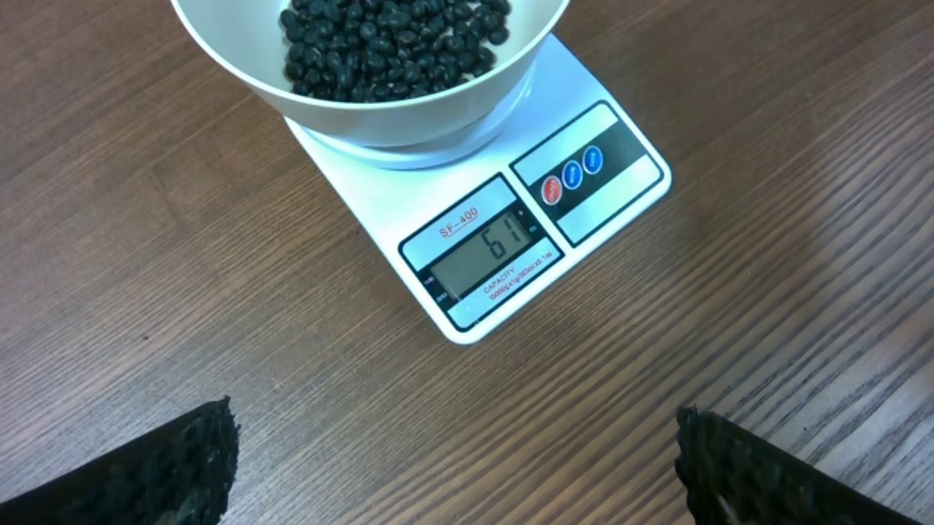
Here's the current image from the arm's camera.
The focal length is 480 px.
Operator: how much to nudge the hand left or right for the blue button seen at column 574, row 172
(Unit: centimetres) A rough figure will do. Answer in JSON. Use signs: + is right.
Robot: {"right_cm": 6}
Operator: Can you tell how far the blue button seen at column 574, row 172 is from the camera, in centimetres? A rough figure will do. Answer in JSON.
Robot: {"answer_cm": 25}
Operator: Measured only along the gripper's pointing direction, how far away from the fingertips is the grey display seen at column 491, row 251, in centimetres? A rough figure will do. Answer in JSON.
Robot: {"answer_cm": 15}
